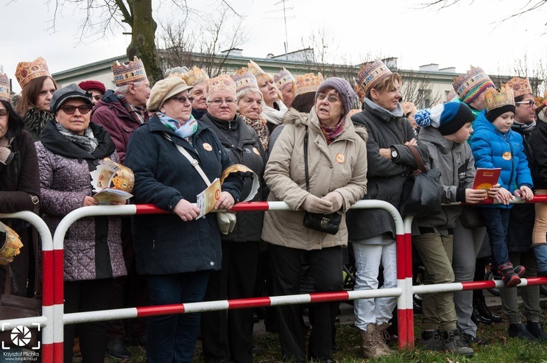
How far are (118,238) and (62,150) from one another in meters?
0.72

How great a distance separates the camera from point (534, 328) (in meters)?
6.45

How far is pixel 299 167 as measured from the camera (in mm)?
5261

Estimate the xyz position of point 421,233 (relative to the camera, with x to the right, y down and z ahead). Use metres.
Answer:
(1.26, 0.44, 5.83)

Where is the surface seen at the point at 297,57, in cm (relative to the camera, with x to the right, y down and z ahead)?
(123, -625, 3459)

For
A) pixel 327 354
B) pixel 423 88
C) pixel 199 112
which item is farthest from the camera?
pixel 423 88

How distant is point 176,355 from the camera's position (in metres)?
4.77

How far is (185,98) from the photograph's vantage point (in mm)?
4919

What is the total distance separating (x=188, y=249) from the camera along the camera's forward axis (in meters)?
4.60

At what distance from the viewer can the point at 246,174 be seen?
5.16 m

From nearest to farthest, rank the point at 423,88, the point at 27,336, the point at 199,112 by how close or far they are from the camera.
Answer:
the point at 27,336 < the point at 199,112 < the point at 423,88

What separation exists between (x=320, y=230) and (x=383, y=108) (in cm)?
137

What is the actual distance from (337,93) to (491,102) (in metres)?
1.71

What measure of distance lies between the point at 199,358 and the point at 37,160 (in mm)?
2123

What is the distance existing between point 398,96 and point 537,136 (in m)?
1.61

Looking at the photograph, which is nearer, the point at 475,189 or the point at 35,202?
the point at 35,202

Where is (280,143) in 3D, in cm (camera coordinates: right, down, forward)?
(5, -30, 533)

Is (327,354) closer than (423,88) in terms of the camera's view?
Yes

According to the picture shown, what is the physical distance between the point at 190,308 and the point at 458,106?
2983 millimetres

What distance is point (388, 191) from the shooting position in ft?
18.5

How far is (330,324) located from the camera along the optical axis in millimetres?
5328

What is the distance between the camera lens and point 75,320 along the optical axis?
14.2 feet

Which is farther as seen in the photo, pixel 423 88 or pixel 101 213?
pixel 423 88
